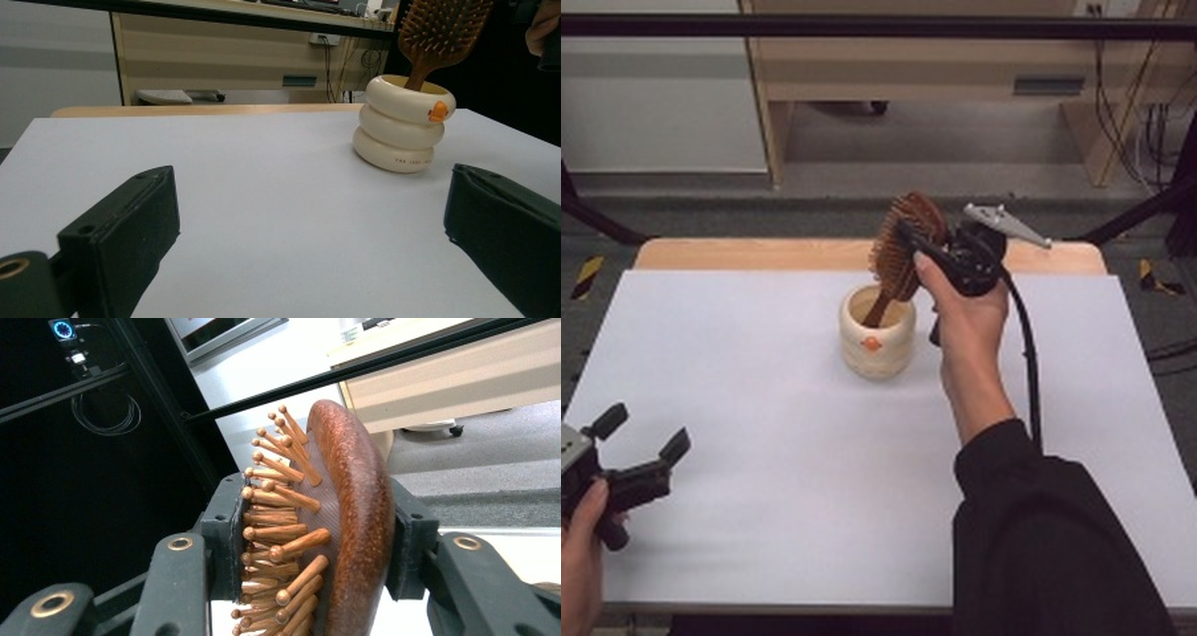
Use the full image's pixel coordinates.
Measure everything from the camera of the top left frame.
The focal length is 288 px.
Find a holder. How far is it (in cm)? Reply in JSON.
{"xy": [401, 124], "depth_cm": 32.0}
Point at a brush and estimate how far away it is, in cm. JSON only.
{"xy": [442, 31], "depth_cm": 31.7}
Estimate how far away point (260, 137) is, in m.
0.39
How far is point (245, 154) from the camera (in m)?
0.34
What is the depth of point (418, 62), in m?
0.34
